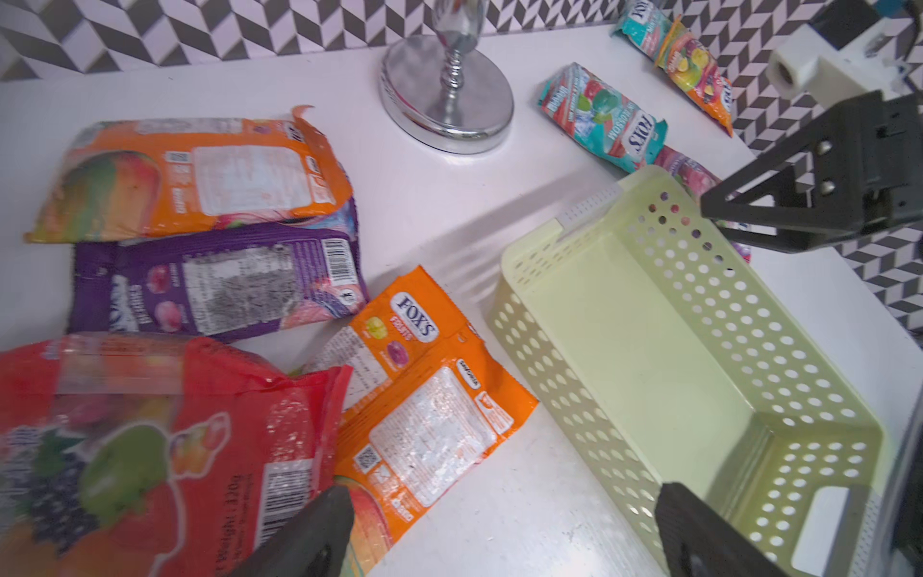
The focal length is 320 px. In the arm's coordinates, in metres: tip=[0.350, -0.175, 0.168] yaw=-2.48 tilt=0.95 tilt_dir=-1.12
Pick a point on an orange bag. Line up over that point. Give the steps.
Orange bag: at (437, 403)
Going straight down, the gripper lands at: (432, 483)
Gap right in the picture ≈ 0.000 m
Gap up in the picture ≈ 0.044 m
Picture right, in the arm's axes = (cos(yaw), sin(yaw)) = (cos(-2.48), sin(-2.48)) = (-0.789, -0.614)
Picture up, in the arm's axes = (-sin(yaw), cos(yaw)) = (0.614, -0.789)
Move = gap right * picture right + gap up * picture up = 0.000 * (-0.789, -0.614) + 0.044 * (0.614, -0.789) = (0.027, -0.035) m
New position = tip + move = (0.350, -0.175) + (0.027, -0.035) = (0.377, -0.210) m
Distance to move = sqrt(0.027^2 + (-0.035)^2) = 0.044 m
Lined up already (within 0.02 m)? 0.044 >= 0.02, so no
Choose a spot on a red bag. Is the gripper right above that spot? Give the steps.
Red bag: at (168, 447)
Going straight down, the gripper lands at: (432, 483)
Gap right in the picture ≈ -0.128 m
Gap up in the picture ≈ 0.016 m
Picture right, in the arm's axes = (cos(yaw), sin(yaw)) = (cos(-2.48), sin(-2.48)) = (-0.789, -0.614)
Picture up, in the arm's axes = (-sin(yaw), cos(yaw)) = (0.614, -0.789)
Move = gap right * picture right + gap up * picture up = -0.128 * (-0.789, -0.614) + 0.016 * (0.614, -0.789) = (0.111, 0.066) m
New position = tip + move = (0.350, -0.175) + (0.111, 0.066) = (0.461, -0.109) m
Distance to move = sqrt(0.111^2 + 0.066^2) = 0.129 m
Lined up (within 0.02 m)? 0.129 >= 0.02, so no
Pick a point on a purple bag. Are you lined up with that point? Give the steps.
Purple bag: at (248, 281)
Going straight down, the gripper lands at: (432, 483)
Gap right in the picture ≈ -0.132 m
Gap up in the picture ≈ 0.114 m
Picture right, in the arm's axes = (cos(yaw), sin(yaw)) = (cos(-2.48), sin(-2.48)) = (-0.789, -0.614)
Picture up, in the arm's axes = (-sin(yaw), cos(yaw)) = (0.614, -0.789)
Move = gap right * picture right + gap up * picture up = -0.132 * (-0.789, -0.614) + 0.114 * (0.614, -0.789) = (0.174, -0.009) m
New position = tip + move = (0.350, -0.175) + (0.174, -0.009) = (0.524, -0.184) m
Distance to move = sqrt(0.174^2 + (-0.009)^2) = 0.174 m
Lined up (within 0.02 m)? 0.174 >= 0.02, so no
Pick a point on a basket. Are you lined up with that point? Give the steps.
Basket: at (687, 387)
Going straight down, the gripper lands at: (432, 483)
Gap right in the picture ≈ 0.239 m
Gap up in the picture ≈ 0.075 m
Picture right, in the arm's axes = (cos(yaw), sin(yaw)) = (cos(-2.48), sin(-2.48)) = (-0.789, -0.614)
Picture up, in the arm's axes = (-sin(yaw), cos(yaw)) = (0.614, -0.789)
Move = gap right * picture right + gap up * picture up = 0.239 * (-0.789, -0.614) + 0.075 * (0.614, -0.789) = (-0.143, -0.206) m
New position = tip + move = (0.350, -0.175) + (-0.143, -0.206) = (0.207, -0.381) m
Distance to move = sqrt((-0.143)^2 + (-0.206)^2) = 0.251 m
Lined up (within 0.02 m)? 0.251 >= 0.02, so no
